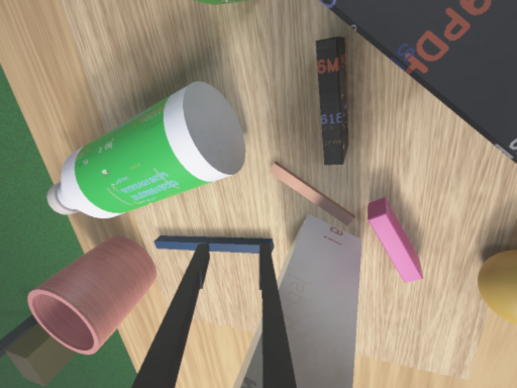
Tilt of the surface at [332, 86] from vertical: 89°
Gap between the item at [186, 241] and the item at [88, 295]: 2.8 cm
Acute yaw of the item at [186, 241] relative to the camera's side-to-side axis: 12°
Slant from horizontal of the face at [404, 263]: 0°
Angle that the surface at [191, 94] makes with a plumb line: 0°
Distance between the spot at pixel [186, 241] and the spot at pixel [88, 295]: 9.0 cm
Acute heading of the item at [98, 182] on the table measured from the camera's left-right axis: 26°
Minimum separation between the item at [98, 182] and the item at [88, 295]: 4.3 cm
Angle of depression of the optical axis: 57°
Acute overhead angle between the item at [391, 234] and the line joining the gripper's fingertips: 54°
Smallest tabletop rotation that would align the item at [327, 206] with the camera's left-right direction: 29°
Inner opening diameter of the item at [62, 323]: 6.7 cm
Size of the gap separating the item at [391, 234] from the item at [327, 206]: 1.2 cm
